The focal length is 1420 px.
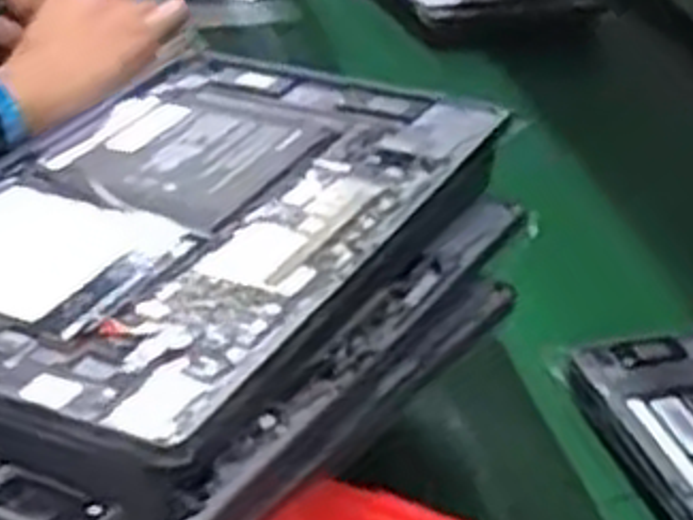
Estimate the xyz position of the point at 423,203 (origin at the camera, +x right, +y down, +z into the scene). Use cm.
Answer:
(2.9, -2.1, 53.4)

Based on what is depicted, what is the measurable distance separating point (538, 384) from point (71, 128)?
25.4 centimetres

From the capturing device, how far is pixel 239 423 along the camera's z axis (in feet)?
1.493

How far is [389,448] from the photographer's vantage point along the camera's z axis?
67.7cm

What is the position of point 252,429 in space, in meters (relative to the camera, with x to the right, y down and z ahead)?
(-0.030, 0.055, 0.459)

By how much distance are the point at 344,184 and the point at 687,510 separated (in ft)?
0.694

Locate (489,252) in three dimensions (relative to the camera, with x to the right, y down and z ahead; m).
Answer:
(0.057, -0.003, 0.558)

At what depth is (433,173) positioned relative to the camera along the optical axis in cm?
55.1

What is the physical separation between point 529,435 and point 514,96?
53.9 cm

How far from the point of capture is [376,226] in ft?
1.710

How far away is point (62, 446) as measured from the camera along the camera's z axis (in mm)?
425

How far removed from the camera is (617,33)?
113.5 cm

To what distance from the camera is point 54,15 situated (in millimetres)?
845

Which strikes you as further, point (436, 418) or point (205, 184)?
point (436, 418)

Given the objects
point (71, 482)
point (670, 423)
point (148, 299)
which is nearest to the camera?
point (71, 482)

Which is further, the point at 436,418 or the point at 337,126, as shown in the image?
the point at 436,418

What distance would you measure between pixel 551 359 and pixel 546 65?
1.590 ft

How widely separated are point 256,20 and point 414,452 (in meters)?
0.649

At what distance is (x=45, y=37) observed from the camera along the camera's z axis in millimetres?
841

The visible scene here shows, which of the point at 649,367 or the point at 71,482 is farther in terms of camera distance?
the point at 649,367

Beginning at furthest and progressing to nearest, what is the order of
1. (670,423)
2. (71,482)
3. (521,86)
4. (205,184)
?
(521,86) > (670,423) > (205,184) > (71,482)

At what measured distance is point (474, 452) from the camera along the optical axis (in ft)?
2.193

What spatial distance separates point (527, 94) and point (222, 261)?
27.22 inches
